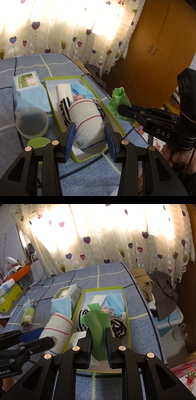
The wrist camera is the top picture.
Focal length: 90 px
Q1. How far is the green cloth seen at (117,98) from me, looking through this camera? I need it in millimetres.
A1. Depth: 164 mm.

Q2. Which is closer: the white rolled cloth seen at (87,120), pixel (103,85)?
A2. The nearer one is the white rolled cloth seen at (87,120).

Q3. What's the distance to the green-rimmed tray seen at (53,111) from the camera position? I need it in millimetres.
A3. 212 mm or so.

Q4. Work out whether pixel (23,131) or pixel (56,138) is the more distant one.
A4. Pixel (56,138) lies farther out.

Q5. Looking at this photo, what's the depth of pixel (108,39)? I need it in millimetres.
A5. The depth is 780 mm.

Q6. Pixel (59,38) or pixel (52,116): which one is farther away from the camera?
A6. Pixel (59,38), I'd say.

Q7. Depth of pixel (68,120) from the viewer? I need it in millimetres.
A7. The depth is 211 mm.

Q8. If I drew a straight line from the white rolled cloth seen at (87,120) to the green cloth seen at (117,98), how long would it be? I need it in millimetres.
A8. My estimate is 75 mm.

